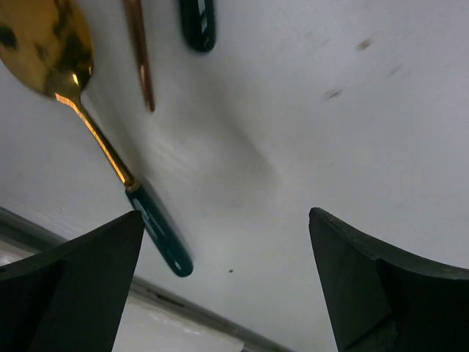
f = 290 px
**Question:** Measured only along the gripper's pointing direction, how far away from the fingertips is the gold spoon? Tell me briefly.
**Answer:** 0.030 meters ahead.

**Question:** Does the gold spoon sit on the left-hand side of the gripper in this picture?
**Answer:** yes

